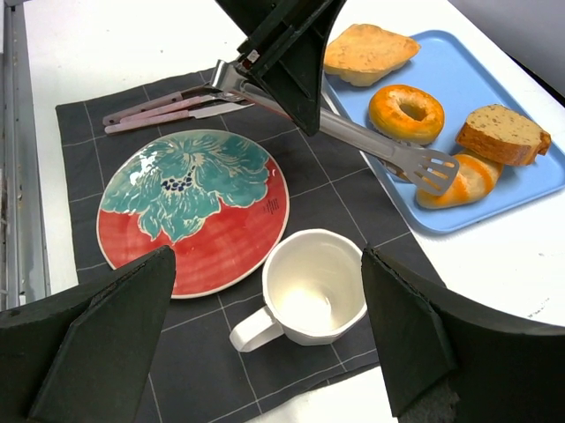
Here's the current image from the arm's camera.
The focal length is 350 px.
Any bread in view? Yes
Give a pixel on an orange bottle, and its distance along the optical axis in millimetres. Not visible
